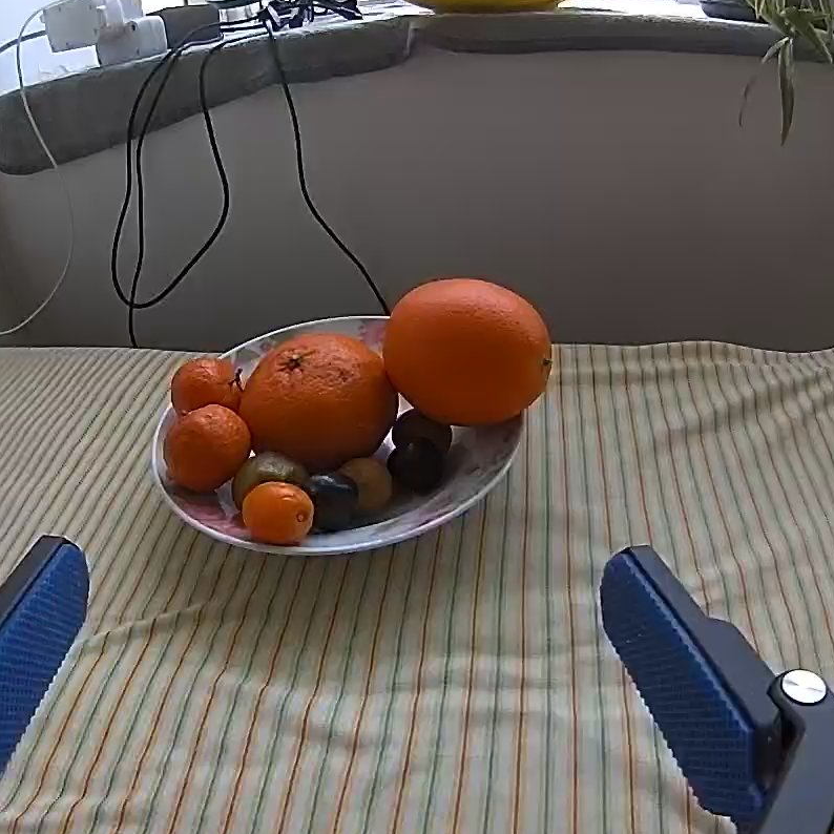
The physical width of the tiny orange fruit located at [209, 444] comes out to 4 centimetres.
Comparing how far the striped cloth and the plate located at [478, 458] are from the camera, the nearer is the striped cloth.
